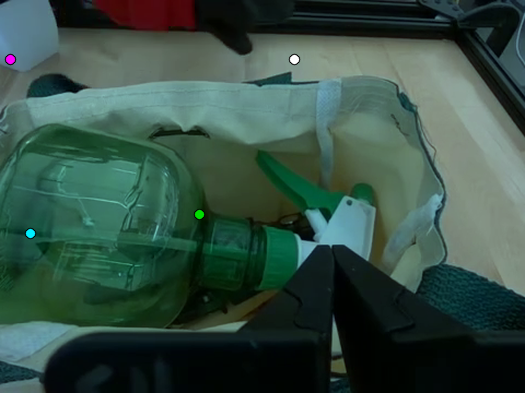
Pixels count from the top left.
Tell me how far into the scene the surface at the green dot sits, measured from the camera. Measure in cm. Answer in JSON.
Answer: {"result_cm": 16.3}
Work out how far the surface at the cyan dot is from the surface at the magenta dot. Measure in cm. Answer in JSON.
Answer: {"result_cm": 32.1}
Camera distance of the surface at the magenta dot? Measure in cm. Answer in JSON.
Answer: {"result_cm": 37.6}
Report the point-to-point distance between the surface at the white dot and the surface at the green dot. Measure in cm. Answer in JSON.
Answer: {"result_cm": 32.6}
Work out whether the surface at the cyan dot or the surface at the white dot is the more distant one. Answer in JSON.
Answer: {"result": "surface at the white dot"}
